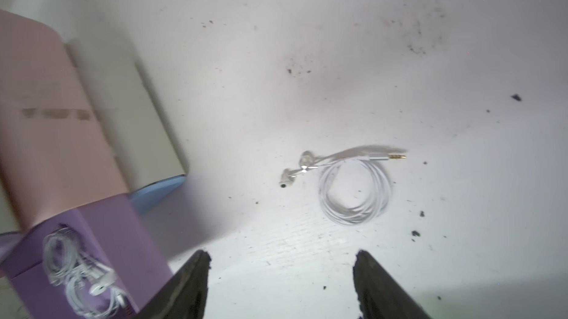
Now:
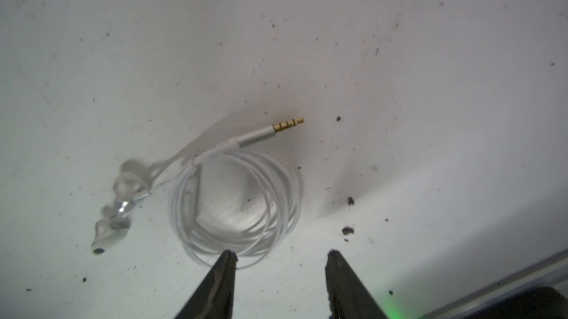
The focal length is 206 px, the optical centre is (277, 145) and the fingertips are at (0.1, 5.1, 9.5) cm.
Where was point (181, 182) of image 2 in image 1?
[331, 168]
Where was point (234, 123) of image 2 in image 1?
[366, 149]
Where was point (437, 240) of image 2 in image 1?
[482, 268]
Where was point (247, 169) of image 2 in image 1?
[365, 174]
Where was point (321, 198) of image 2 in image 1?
[403, 205]
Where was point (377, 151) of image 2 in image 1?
[445, 189]
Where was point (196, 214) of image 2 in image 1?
[329, 188]
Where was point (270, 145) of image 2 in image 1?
[382, 165]
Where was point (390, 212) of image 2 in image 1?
[448, 232]
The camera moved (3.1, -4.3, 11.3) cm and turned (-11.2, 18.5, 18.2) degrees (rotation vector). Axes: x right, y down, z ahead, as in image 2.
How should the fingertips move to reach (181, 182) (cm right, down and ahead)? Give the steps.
Same point in image 1: (331, 168)
Lens distortion: small
With the camera's turn undone = (331, 168) rotated by (11.2, -18.5, -18.2) degrees = (262, 121)
Shift in x = 262 − 181 = 81 px
Pixels from centre = 262 − 277 = -15 px
Depth = (focal length × move right − pixels from centre × move ahead) ÷ shift = (206 × 3.1 − (-15) × 11.3) ÷ 81 = (638.6 − (-169.5)) ÷ 81 = 808.1 ÷ 81 = 10.0 cm
Right of the camera = (x − centre x) × depth ÷ focal length = (181 − 277) × 10.0 ÷ 206 = -4.7 cm
Down from the camera = (y − centre y) × depth ÷ focal length = (182 − 145) × 10.0 ÷ 206 = 1.8 cm
Offset = (right, down, depth) − fingertips = (-4.7, 1.8, 10.0) − (0.1, 5.1, 9.5) = (-4.8, -3.3, 0.5) cm
Is that point where the fingertips would close? no
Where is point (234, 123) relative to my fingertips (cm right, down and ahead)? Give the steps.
Same point in image 1: (366, 149)
Lens distortion: small
With the camera's turn undone = (366, 149) rotated by (11.2, -18.5, -18.2) degrees = (287, 93)
Shift in x = 287 − 234 = 53 px
Pixels from centre = 287 − 277 = 10 px
Depth = (focal length × move right − pixels from centre × move ahead) ÷ shift = (206 × 3.1 − 10 × 11.3) ÷ 53 = (638.6 − 113) ÷ 53 = 525.6 ÷ 53 = 9.9 cm
Right of the camera = (x − centre x) × depth ÷ focal length = (234 − 277) × 9.9 ÷ 206 = -2.1 cm
Down from the camera = (y − centre y) × depth ÷ focal length = (123 − 145) × 9.9 ÷ 206 = -1.1 cm
Offset = (right, down, depth) − fingertips = (-2.1, -1.1, 9.9) − (0.1, 5.1, 9.5) = (-2.2, -6.2, 0.4) cm
Is that point where the fingertips would close? no
